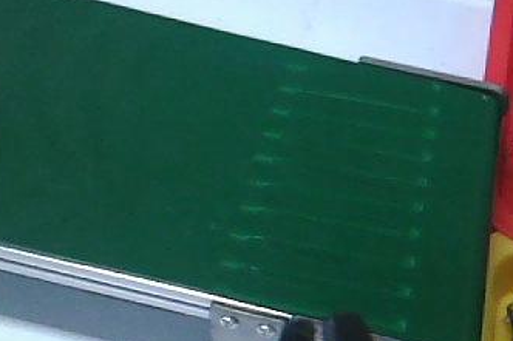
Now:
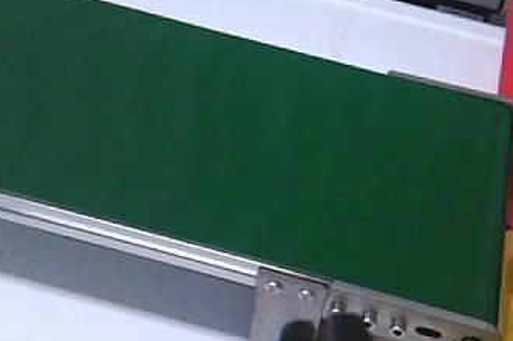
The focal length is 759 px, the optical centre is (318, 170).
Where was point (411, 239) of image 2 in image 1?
[383, 261]
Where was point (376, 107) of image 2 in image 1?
[345, 101]
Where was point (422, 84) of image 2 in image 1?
[397, 70]
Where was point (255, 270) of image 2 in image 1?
[208, 304]
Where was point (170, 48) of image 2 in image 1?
[111, 40]
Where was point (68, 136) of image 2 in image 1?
out of view
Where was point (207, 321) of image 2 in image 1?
out of view
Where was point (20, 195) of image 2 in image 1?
out of view
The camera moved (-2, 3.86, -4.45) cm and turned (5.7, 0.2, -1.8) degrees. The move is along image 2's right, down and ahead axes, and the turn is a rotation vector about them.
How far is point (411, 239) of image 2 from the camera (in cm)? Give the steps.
Match in image 1: (383, 261)
Lens distortion: small
Without the rotation = (383, 261) rotated by (-5.7, -0.2, 1.8) degrees = (377, 341)
Shift in y = 341 − 239 = 102 px
Pixels from centre = 341 − 170 = 171 px
Depth = (focal length × move down − pixels from centre × move ahead) / shift = (759 × 3.86 − 171 × (-4.45)) / 102 = (2929.74 − (-760.95)) / 102 = 3690.69 / 102 = 36.2 cm
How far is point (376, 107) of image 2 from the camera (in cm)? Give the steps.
Match in image 1: (345, 101)
Lens distortion: small
Without the rotation = (345, 101) rotated by (-5.7, -0.2, 1.8) degrees = (343, 178)
Shift in y = 178 − 107 = 71 px
Pixels from centre = 178 − 170 = 8 px
Depth = (focal length × move down − pixels from centre × move ahead) / shift = (759 × 3.86 − 8 × (-4.45)) / 71 = (2929.74 − (-35.6)) / 71 = 2965.34 / 71 = 41.8 cm
